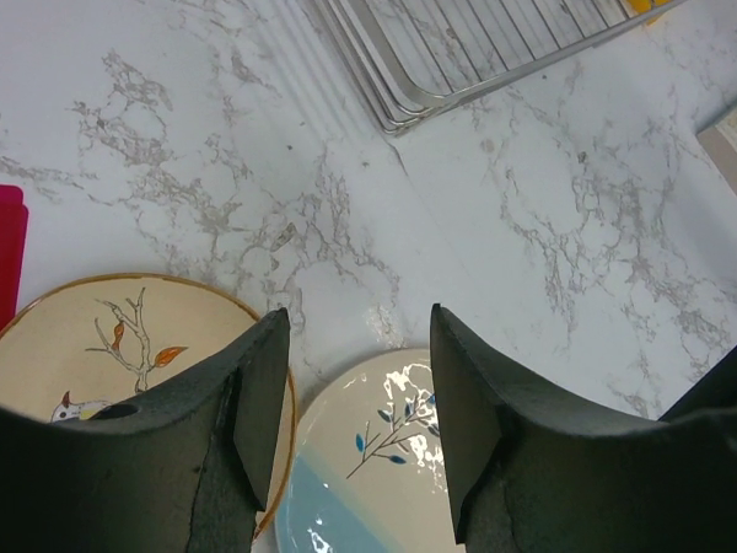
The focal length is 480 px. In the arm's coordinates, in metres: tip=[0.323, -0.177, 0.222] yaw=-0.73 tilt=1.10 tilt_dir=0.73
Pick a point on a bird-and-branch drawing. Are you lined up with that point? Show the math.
Bird-and-branch drawing: at (414, 414)
Spot straight below the gripper: (299, 344)
Gap right in the image ≈ 0.087 m
Gap up in the image ≈ -0.051 m
Image right, in the arm's axes = (cos(yaw), sin(yaw)) = (cos(-0.73), sin(-0.73)) = (0.745, -0.667)
Image up, in the arm's axes = (-sin(yaw), cos(yaw)) = (0.667, 0.745)
Move = gap right × image right + gap up × image up = 0.087 × (0.745, -0.667) + (-0.051) × (0.667, 0.745) = (0.031, -0.096) m
New position = tip + move = (0.323, -0.177) + (0.031, -0.096) = (0.354, -0.273) m
Length of the move = √(0.031² + (-0.096)²) = 0.101 m
Lined up (within 0.02 m)? 0.101 ≥ 0.02, so no
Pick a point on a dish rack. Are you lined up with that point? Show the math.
Dish rack: at (431, 36)
Spot straight below the gripper: (299, 344)
Gap right in the image ≈ 0.108 m
Gap up in the image ≈ 0.267 m
Image right, in the arm's axes = (cos(yaw), sin(yaw)) = (cos(-0.73), sin(-0.73)) = (0.745, -0.667)
Image up, in the arm's axes = (-sin(yaw), cos(yaw)) = (0.667, 0.745)
Move = gap right × image right + gap up × image up = 0.108 × (0.745, -0.667) + 0.267 × (0.667, 0.745) = (0.259, 0.127) m
New position = tip + move = (0.323, -0.177) + (0.259, 0.127) = (0.582, -0.050) m
Length of the move = √(0.259² + 0.127²) = 0.288 m
Lined up (within 0.02 m)? 0.288 ≥ 0.02, so no
